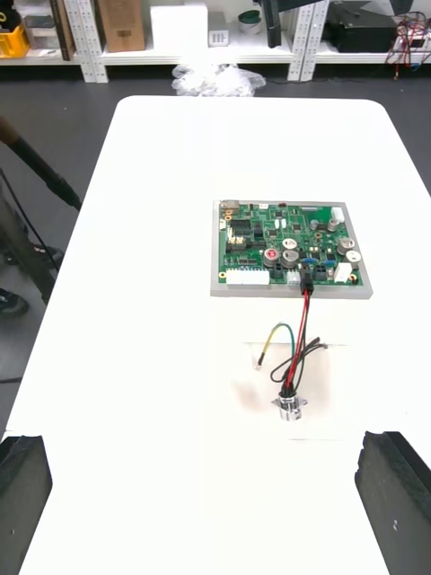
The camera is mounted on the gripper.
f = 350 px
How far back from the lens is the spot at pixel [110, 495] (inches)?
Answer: The spot at pixel [110, 495] appears at a camera distance of 16.6 in.
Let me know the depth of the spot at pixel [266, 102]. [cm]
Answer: Looking through the camera, the spot at pixel [266, 102] is about 97.6 cm away.
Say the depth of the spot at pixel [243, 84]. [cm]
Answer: The camera is separated from the spot at pixel [243, 84] by 220.8 cm.
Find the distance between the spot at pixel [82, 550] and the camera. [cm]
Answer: The spot at pixel [82, 550] appears at a camera distance of 39.1 cm.
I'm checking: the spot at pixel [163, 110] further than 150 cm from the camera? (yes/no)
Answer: no
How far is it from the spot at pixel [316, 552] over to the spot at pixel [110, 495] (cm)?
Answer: The spot at pixel [316, 552] and the spot at pixel [110, 495] sit about 24.6 cm from each other.
